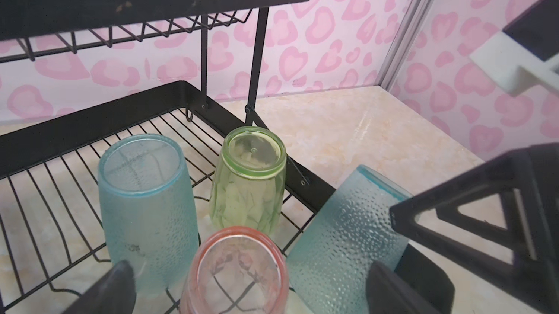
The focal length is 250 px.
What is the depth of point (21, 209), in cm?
26.9
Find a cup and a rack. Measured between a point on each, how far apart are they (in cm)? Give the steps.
Cup: pixel (148, 212), depth ≈ 16.7 cm
Rack: pixel (24, 175), depth ≈ 30.3 cm
Gap across the image ≈ 20.6 cm
Depth gap = 30.3 − 16.7 = 13.6 cm
Total distance = √(gap across the image² + depth gap²) = √(20.6² + 13.6²) = 24.7 cm
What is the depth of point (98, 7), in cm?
10.0
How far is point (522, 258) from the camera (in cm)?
11.0
